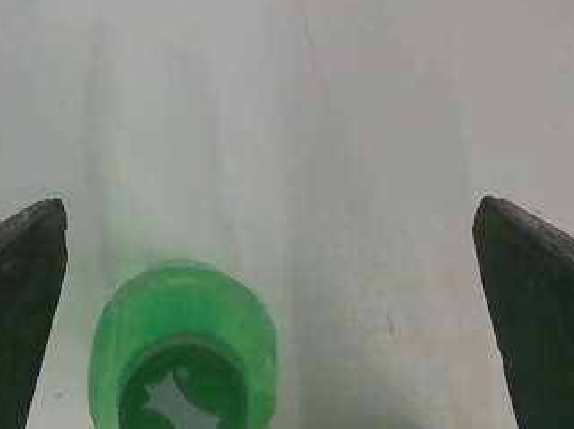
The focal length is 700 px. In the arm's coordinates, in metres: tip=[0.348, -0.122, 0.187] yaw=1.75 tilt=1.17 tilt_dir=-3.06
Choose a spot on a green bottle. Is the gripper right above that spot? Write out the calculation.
Green bottle: at (184, 353)
Going straight down, the gripper lands at: (186, 279)
Offset right in the image: about -0.014 m
Offset up in the image: about -0.029 m
Image right, in the arm's axes = (cos(yaw), sin(yaw)) = (cos(1.75), sin(1.75)) = (-0.178, 0.984)
Image up, in the arm's axes = (-sin(yaw), cos(yaw)) = (-0.984, -0.178)
Move = offset right * image right + offset up * image up = -0.014 * (-0.178, 0.984) + (-0.029) * (-0.984, -0.178) = (0.031, -0.009) m
Goal = tip + move = (0.348, -0.122) + (0.031, -0.009) = (0.379, -0.131) m
Distance to move = sqrt(0.031^2 + (-0.009)^2) = 0.032 m
Lined up (within 0.02 m)? 0.032 >= 0.02, so no
